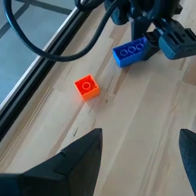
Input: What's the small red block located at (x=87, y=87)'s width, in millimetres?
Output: 33 mm wide.
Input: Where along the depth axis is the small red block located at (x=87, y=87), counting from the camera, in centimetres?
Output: That's 31.8 cm.
